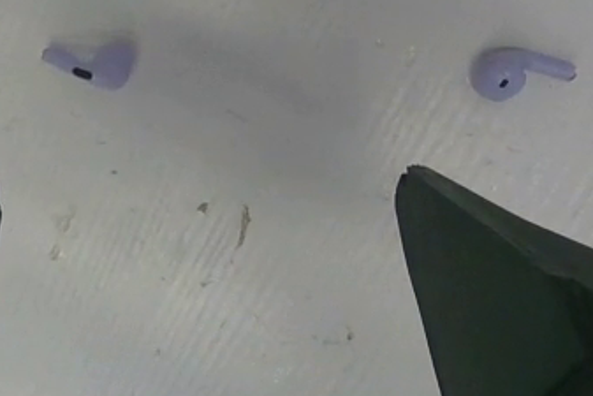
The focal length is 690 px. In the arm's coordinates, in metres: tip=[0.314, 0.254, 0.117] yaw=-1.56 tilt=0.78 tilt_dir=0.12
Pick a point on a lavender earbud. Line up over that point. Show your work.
Lavender earbud: at (502, 69)
Where the gripper would land: (231, 120)
Error right in the image ≈ 0.091 m
Error up in the image ≈ 0.020 m
Image right, in the arm's axes = (cos(yaw), sin(yaw)) = (cos(-1.56), sin(-1.56)) = (0.011, -1.000)
Image up, in the arm's axes = (-sin(yaw), cos(yaw)) = (1.000, 0.011)
Move = error right × image right + error up × image up = 0.091 × (0.011, -1.000) + 0.020 × (1.000, 0.011) = (0.021, -0.091) m
Goal = tip + move = (0.314, 0.254) + (0.021, -0.091) = (0.335, 0.163) m
Length of the move = √(0.021² + (-0.091)²) = 0.093 m
Lined up before moving (within 0.02 m)? 0.093 ≥ 0.02, so no
